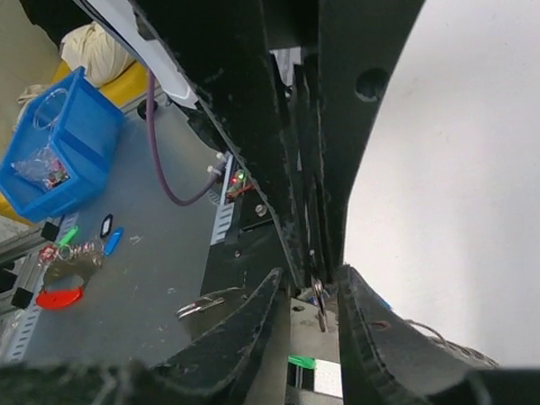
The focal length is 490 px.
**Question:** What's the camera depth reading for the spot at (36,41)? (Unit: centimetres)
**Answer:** Depth: 290.9 centimetres.

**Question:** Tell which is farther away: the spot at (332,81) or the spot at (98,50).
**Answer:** The spot at (98,50) is the more distant one.

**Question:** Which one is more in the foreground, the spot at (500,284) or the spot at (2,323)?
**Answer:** The spot at (500,284) is closer.

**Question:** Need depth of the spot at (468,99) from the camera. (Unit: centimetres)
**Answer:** Roughly 46.8 centimetres from the viewpoint.

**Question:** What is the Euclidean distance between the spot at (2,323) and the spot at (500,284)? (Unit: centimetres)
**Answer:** Around 75.7 centimetres.

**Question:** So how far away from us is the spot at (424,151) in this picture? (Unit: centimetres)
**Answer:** 46.7 centimetres from the camera.

